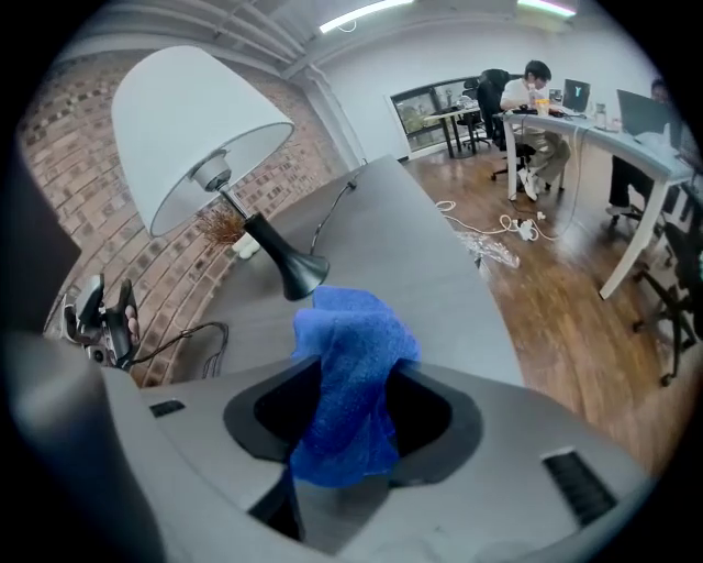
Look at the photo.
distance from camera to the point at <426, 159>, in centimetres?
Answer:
Approximately 259.7 centimetres.
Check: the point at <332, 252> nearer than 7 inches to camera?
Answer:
No.
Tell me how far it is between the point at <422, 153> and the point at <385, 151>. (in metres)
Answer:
Approximately 0.798 metres.
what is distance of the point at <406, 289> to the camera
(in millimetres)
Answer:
Approximately 181 millimetres.
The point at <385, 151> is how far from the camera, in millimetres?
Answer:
Approximately 2903 millimetres.
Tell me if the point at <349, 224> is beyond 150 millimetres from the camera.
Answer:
Yes.
